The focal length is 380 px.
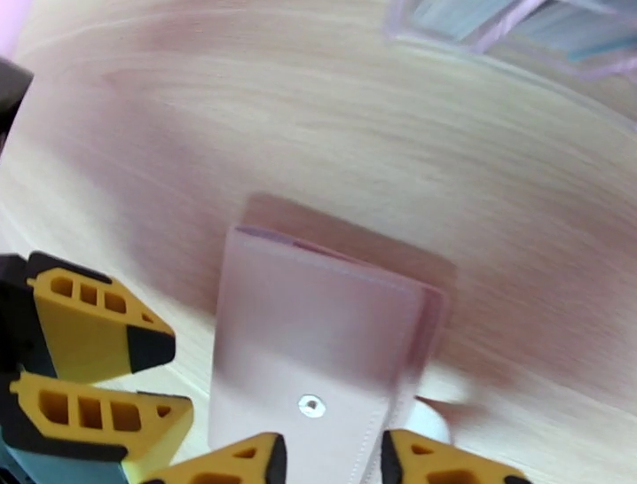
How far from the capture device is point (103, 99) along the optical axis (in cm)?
18.6

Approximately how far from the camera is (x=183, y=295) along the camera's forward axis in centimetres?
16.5

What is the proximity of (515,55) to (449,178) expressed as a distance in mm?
49

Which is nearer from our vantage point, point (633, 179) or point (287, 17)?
point (633, 179)

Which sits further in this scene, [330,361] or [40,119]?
[40,119]

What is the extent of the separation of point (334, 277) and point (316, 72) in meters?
0.07

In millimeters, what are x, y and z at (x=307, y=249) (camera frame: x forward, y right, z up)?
(131, -4, -3)

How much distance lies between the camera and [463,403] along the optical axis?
114mm

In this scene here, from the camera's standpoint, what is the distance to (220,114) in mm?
146

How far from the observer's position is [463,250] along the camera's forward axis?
0.11 metres

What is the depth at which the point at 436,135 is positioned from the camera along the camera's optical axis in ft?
0.36

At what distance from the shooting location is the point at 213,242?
0.15 meters

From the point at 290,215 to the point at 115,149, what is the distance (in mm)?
121

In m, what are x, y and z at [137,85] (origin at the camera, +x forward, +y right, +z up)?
(0.170, -0.097, 0.085)

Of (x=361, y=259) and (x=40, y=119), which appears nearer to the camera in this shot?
(x=361, y=259)

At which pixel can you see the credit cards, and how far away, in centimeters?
[491, 15], 7.4 centimeters

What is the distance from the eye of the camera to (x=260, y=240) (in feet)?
0.40

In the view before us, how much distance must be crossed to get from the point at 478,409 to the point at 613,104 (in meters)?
0.11
